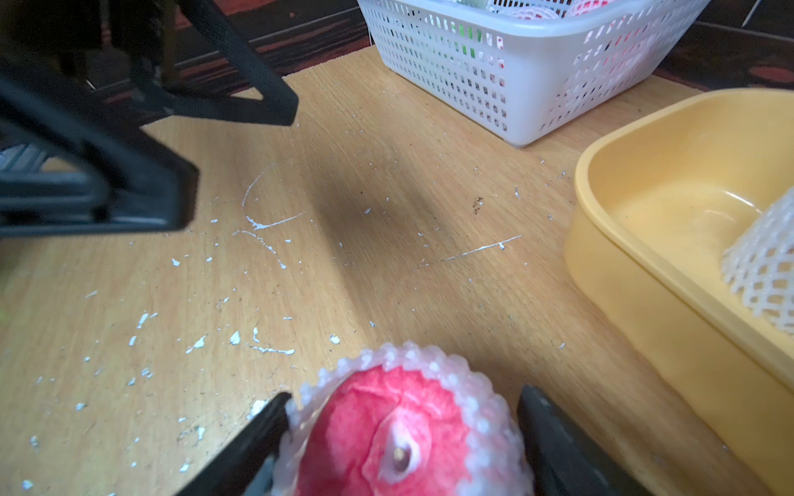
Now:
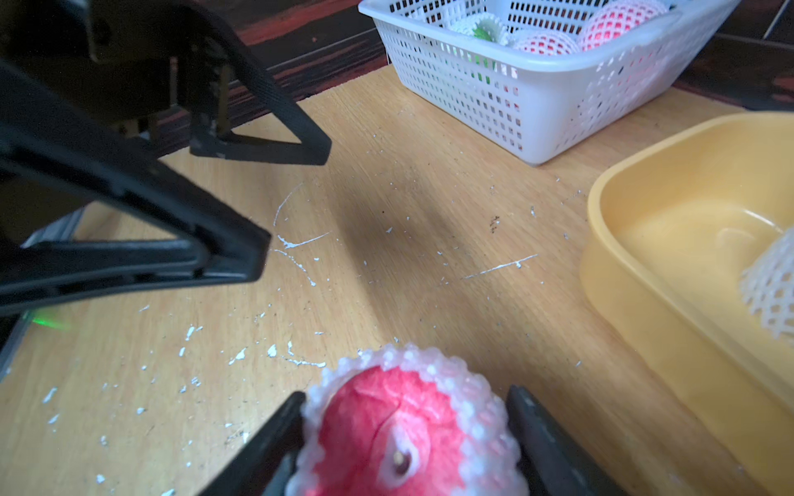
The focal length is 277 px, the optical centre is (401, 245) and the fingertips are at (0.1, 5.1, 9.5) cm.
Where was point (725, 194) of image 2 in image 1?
[708, 175]
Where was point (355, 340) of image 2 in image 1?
[328, 325]
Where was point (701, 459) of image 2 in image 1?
[687, 440]
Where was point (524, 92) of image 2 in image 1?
[510, 63]
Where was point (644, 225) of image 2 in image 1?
[628, 205]
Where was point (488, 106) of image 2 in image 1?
[472, 82]
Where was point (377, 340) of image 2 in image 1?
[351, 324]
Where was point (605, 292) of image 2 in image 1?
[590, 270]
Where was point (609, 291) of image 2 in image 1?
[595, 269]
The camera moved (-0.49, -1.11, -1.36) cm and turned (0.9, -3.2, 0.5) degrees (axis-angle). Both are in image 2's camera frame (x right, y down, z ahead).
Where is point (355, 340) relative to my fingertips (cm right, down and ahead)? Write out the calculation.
In image 1: (328, 325)
Lens distortion: small, but non-square pixels can throw off triangulation
Depth by eye ≈ 19.7 cm
Right of the camera ≈ -3.3 cm
Down from the camera ≈ 6.3 cm
From the fingertips = (right, down, depth) − fingertips = (-3.3, 6.3, 19.7) − (0.1, 5.1, 9.5) = (-3.4, 1.2, 10.2) cm
Between the fingers? no
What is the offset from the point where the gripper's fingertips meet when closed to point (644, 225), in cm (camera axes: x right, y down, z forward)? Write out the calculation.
In image 1: (628, 205)
Lens distortion: small, but non-square pixels can throw off triangulation
Depth by eye ≈ 20.1 cm
Right of the camera = (x − centre x) × depth / focal length = (644 − 401) × 20.1 / 277 = 17.6 cm
Down from the camera = (y − centre y) × depth / focal length = (225 − 245) × 20.1 / 277 = -1.5 cm
From the fingertips = (right, down, depth) − fingertips = (17.6, -1.5, 20.1) − (0.1, 5.1, 9.5) = (17.5, -6.6, 10.6) cm
Between the fingers? no
